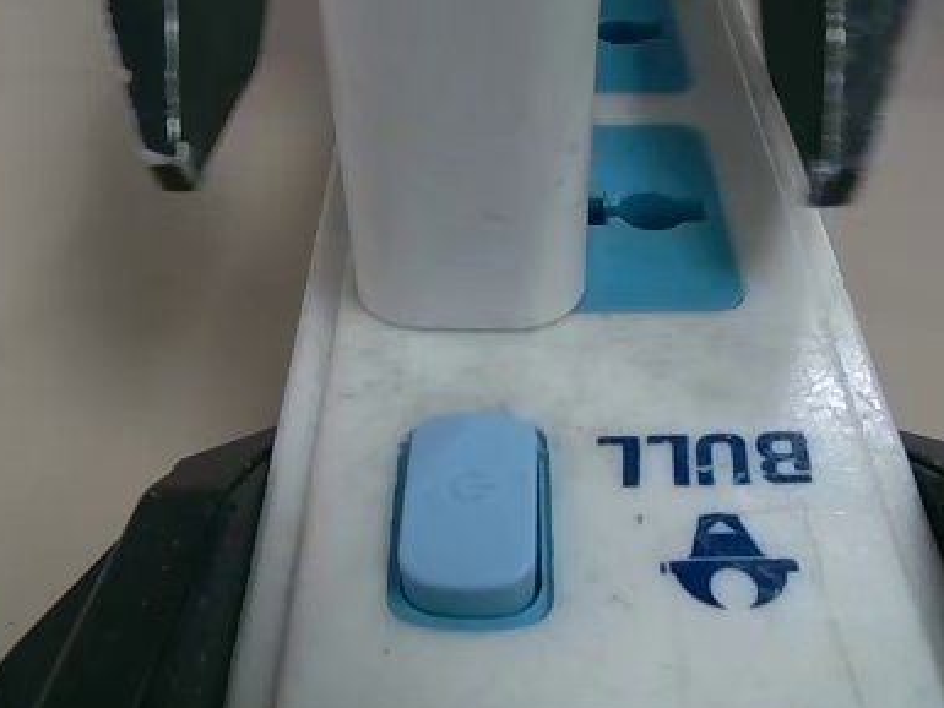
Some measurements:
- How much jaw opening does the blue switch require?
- ~0.5 inches
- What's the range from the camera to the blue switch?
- ~3.1 inches
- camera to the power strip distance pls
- ~3.0 inches
